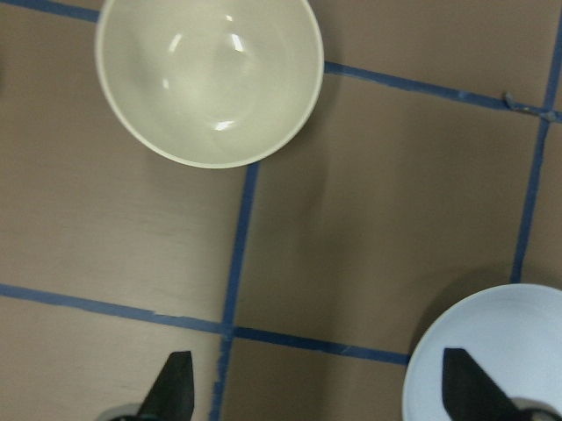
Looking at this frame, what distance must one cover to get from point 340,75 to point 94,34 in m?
0.209

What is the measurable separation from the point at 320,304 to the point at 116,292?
175 millimetres

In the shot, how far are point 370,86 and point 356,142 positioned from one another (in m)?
0.050

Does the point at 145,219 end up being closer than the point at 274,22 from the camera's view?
No

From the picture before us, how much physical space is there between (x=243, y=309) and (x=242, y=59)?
0.691 feet

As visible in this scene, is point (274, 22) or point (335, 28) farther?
point (335, 28)

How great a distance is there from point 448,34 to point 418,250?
19.0 cm

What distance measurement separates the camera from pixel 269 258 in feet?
1.154

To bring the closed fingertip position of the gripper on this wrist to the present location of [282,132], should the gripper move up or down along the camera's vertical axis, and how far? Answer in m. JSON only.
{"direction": "up", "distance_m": 0.115}

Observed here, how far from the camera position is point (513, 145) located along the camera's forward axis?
0.360 meters

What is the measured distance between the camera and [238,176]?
349mm

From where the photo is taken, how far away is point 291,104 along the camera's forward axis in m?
0.305

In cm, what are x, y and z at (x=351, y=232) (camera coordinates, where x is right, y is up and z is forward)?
(5.9, -1.8, 35.5)

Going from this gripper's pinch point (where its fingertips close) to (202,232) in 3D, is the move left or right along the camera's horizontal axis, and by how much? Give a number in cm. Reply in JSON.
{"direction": "left", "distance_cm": 8.2}

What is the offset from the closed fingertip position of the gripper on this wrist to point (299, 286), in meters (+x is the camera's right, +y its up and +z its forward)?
(0.002, -0.007, 0.194)

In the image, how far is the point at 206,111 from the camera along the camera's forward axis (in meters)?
0.335

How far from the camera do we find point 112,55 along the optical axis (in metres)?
0.280

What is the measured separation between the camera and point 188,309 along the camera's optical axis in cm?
35.0

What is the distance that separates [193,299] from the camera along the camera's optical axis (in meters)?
0.350

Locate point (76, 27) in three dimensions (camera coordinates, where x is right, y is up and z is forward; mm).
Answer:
(-172, 154, 338)

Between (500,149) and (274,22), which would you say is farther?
(500,149)

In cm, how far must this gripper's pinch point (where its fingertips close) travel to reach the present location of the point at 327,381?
21.9

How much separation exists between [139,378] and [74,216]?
0.490ft

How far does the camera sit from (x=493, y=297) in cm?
34.4

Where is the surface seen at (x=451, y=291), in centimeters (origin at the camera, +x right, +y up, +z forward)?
(14.9, -7.0, 36.1)
